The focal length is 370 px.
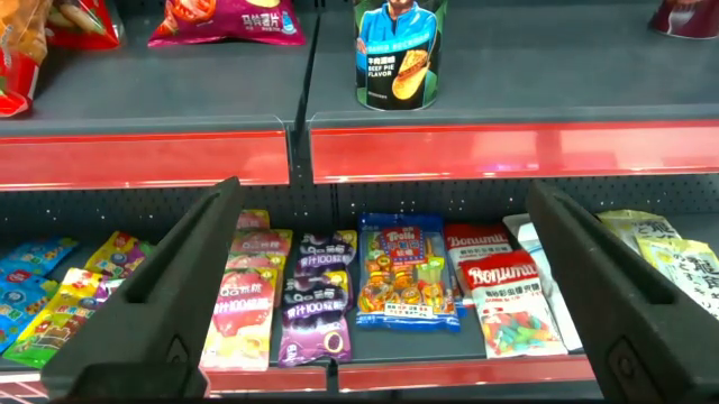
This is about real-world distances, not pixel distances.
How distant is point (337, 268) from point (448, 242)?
209mm

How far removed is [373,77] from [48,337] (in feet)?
2.224

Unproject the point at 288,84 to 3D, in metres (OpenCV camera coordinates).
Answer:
(-0.061, -0.104, 0.312)

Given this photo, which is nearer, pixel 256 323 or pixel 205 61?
pixel 205 61

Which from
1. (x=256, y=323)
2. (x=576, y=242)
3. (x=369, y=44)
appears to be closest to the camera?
(x=576, y=242)

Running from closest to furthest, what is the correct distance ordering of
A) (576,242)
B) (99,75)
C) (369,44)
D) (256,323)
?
(576,242), (369,44), (99,75), (256,323)

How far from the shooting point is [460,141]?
263mm

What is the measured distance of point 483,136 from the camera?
10.31 inches

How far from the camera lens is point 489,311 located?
577mm

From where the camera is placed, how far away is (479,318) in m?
0.586

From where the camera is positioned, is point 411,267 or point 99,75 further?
point 411,267

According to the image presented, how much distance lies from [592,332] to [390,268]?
20.84 inches

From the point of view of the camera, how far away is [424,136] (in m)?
0.261

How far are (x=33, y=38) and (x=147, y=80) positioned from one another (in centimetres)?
10.0

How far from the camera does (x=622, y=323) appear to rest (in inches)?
3.16

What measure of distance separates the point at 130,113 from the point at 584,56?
40.8cm

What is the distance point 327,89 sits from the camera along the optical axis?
0.991 ft

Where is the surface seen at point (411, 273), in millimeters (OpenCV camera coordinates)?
(86, 110, 611)

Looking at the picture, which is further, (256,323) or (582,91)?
(256,323)

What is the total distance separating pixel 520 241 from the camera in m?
0.642

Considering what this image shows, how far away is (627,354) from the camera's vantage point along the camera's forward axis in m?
0.079

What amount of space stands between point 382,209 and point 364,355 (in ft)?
0.919

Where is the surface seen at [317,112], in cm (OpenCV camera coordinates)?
(-3.1, -7.0, 27.3)
